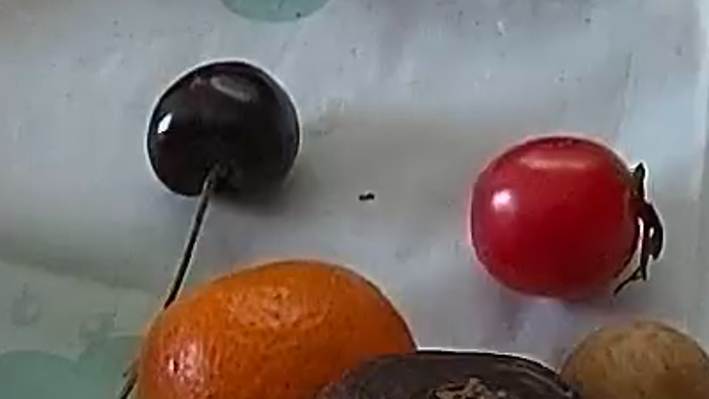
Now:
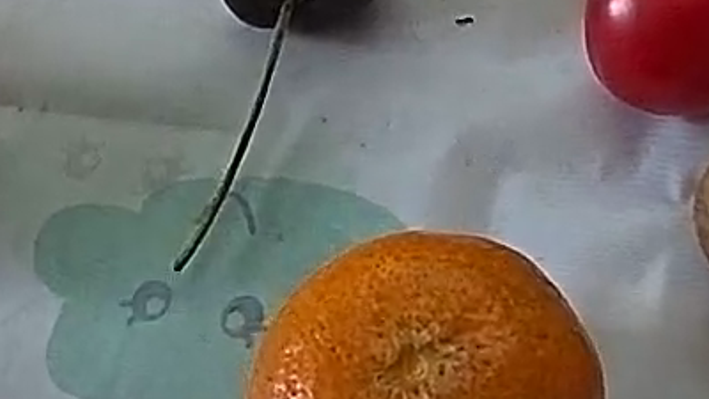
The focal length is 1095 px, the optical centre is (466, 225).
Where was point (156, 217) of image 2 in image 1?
[90, 367]
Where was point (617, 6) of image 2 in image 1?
[500, 200]
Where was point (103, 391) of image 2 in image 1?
out of view
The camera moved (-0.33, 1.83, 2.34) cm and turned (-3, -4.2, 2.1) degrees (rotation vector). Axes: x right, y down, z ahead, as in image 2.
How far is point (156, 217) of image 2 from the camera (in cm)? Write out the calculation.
In image 1: (90, 367)
Lens distortion: too large to triangulate
Estimated depth ~ 16.4 cm
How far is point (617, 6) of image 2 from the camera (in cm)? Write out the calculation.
In image 1: (500, 200)
Lens distortion: small
Without the rotation = (500, 200) rotated by (3, 4.2, -2.1) degrees = (579, 140)
Shift in y = 140 - 6 = 134 px
Pixels from centre = 140 - 225 = -85 px
Depth = (focal length * move down - pixels from centre * move ahead) / shift = (1095 * 1.83 - (-85) * 2.34) / 134 = (2003.85 - (-198.9)) / 134 = 2202.75 / 134 = 16.4 cm
